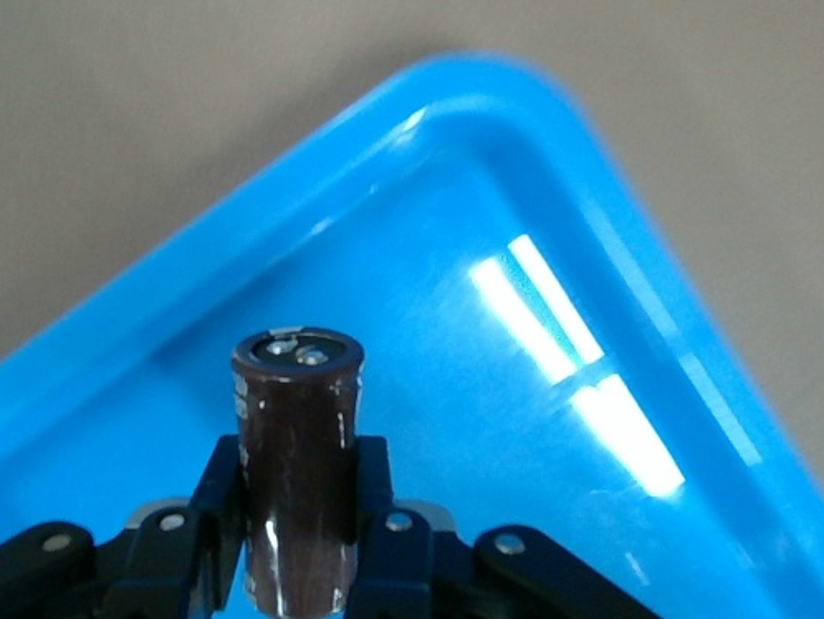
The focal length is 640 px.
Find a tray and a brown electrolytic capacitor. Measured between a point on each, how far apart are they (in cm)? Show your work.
Tray: at (558, 389), depth: about 20.5 cm
Brown electrolytic capacitor: at (293, 373), depth: about 13.1 cm
Gap across the image: about 8.2 cm
Depth gap = 20.5 - 13.1 = 7.4 cm
Distance = sqrt(gap across the image^2 + depth gap^2) = sqrt(8.2^2 + 7.4^2) = 11.0 cm
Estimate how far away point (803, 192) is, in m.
0.199
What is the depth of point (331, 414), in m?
0.133
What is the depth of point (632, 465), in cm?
20.9
